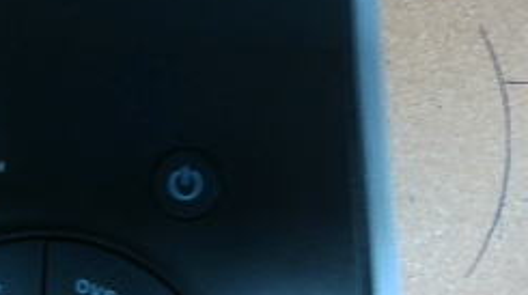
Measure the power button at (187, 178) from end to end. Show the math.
Real span ≈ 1.1 cm
Edges: (187, 151), (187, 216)
Span in pixels = 216 - 151 = 65 px
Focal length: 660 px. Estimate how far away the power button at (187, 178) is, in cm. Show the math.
Depth = focal length · real span / span in pixels = 660 · 1.1 / 65 = 11.2 cm
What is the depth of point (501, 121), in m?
0.423
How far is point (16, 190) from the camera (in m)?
0.114
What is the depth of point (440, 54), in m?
0.430
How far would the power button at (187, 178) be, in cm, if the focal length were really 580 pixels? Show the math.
Depth = focal length · real span / span in pixels = 580 · 1.1 / 65 = 9.8 cm
